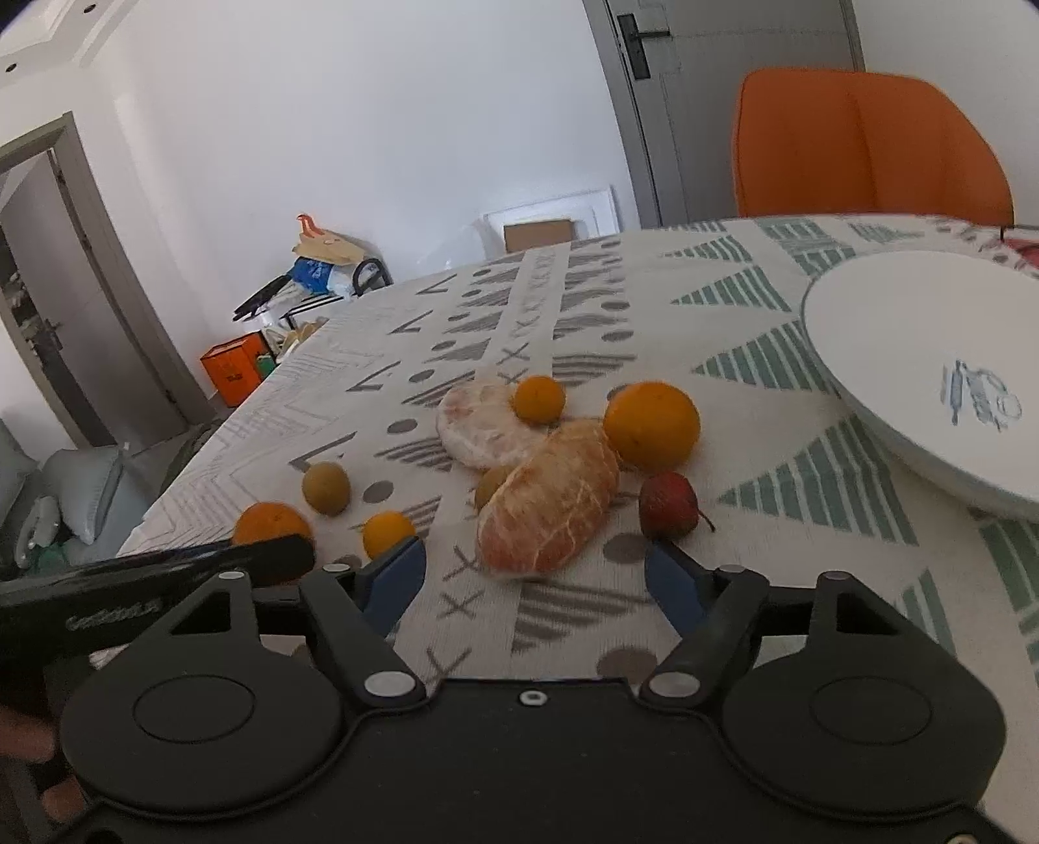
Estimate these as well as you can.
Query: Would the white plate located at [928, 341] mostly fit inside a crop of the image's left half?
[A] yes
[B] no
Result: B
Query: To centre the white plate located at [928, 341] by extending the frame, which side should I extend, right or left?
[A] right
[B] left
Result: A
